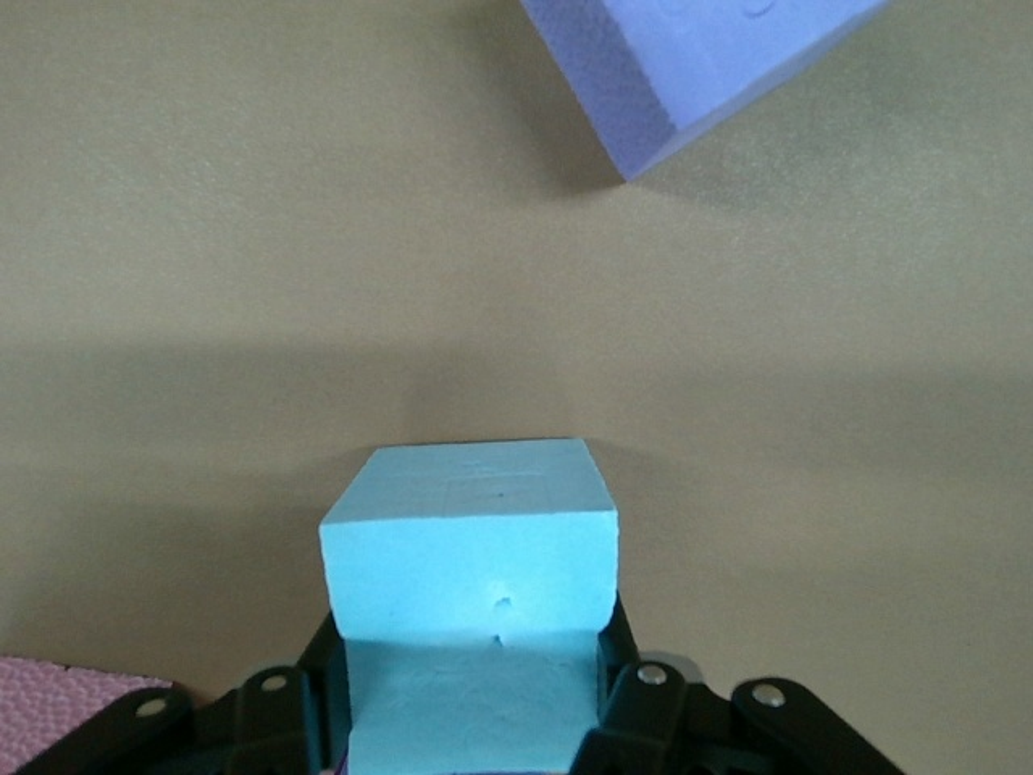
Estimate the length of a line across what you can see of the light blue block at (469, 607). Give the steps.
True size: about 5.6 cm
Edges: (333, 611), (614, 603)
Size in pixels = sqrt((614 - 333)^2 + (611 - 603)^2) = 281 px
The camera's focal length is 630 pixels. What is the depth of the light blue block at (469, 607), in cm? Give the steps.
Depth = focal length * true size / size in pixels = 630 * 5.6 / 281 = 12.6 cm
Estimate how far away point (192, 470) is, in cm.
18.8
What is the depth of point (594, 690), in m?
0.13
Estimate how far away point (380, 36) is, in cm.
16.8
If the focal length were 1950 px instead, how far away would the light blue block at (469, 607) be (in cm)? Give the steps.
Depth = focal length * true size / size in pixels = 1950 * 5.6 / 281 = 38.9 cm
